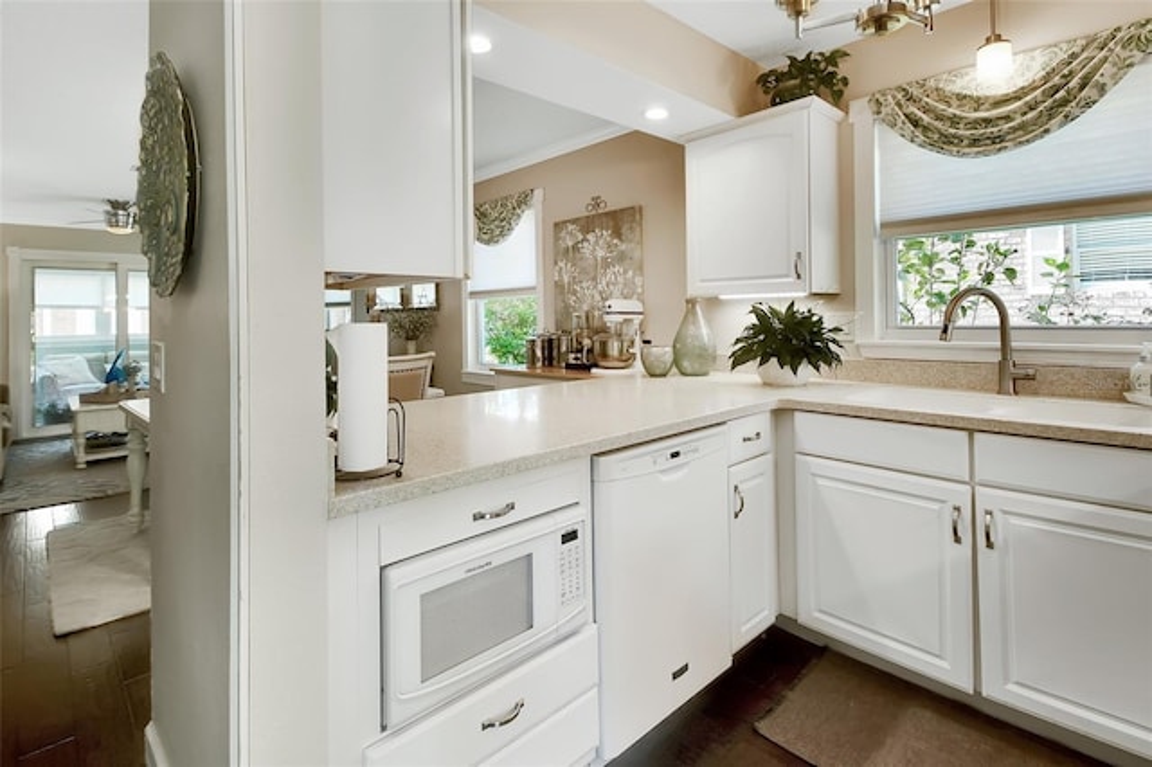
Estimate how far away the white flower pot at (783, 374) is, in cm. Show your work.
Edge pixels: (757, 369), (813, 378)
Physical size ≈ 24.3 cm
Size in pixels = √((813 − 757)² + (378 − 369)²) = 57 px
Focal length ≈ 580 px
Distance from the camera = focal length × physical size ÷ size in pixels = 580 × 24.3 ÷ 57 = 247.3 cm
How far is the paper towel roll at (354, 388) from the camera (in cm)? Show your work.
Edge pixels: (357, 323), (362, 473)
Physical size ≈ 27.3 cm
Size in pixels = √((362 − 357)² + (473 − 323)²) = 150 px
Distance from the camera = focal length × physical size ÷ size in pixels = 580 × 27.3 ÷ 150 = 105.6 cm
